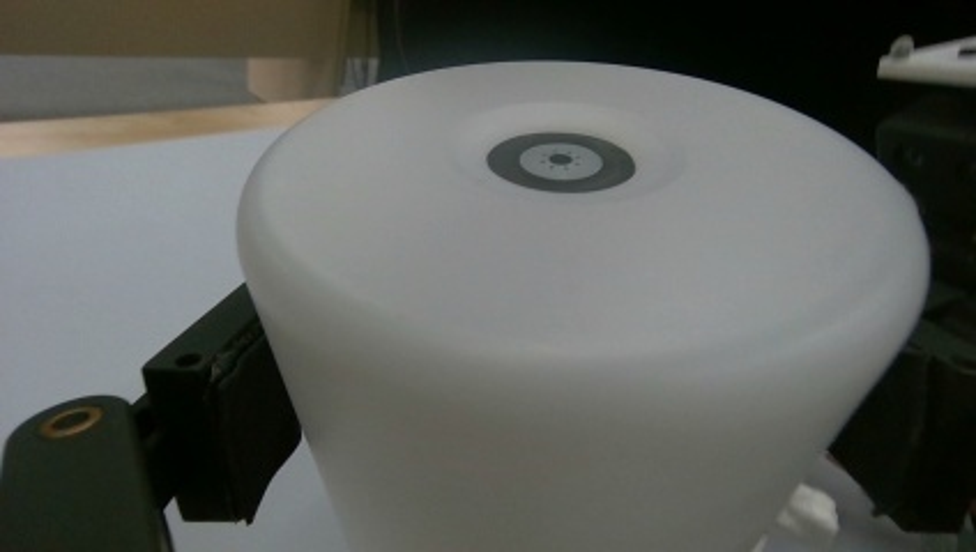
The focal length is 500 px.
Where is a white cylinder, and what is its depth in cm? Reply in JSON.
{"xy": [588, 346], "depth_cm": 4.3}
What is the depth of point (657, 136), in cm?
6.7
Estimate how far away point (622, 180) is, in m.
0.060
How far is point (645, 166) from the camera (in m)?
0.062
